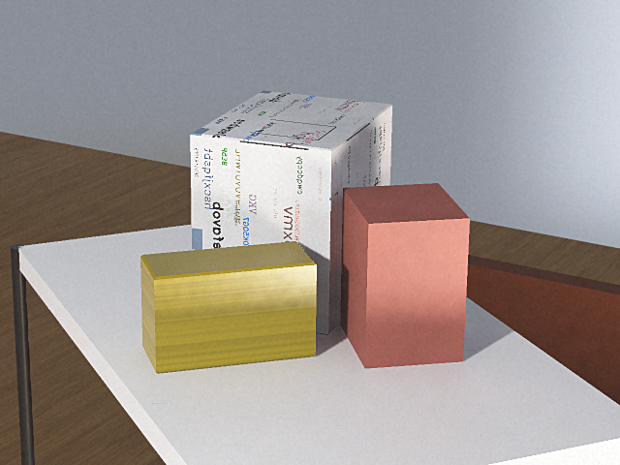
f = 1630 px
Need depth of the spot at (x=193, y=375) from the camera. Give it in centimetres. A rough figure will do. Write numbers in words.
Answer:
Seventy-eight centimetres.
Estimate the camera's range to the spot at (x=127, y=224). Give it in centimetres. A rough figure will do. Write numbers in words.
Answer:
Five hundred seventy-eight centimetres.
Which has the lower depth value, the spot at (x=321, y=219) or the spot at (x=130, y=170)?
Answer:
The spot at (x=321, y=219).
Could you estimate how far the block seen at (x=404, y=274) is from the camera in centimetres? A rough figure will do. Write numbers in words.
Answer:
Seventy-eight centimetres.
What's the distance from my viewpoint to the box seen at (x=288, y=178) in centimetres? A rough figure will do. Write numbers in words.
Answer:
Eighty-one centimetres.
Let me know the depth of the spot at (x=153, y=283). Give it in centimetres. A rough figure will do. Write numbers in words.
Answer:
Seventy-seven centimetres.
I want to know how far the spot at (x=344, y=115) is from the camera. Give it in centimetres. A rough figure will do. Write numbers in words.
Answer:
Eighty-six centimetres.
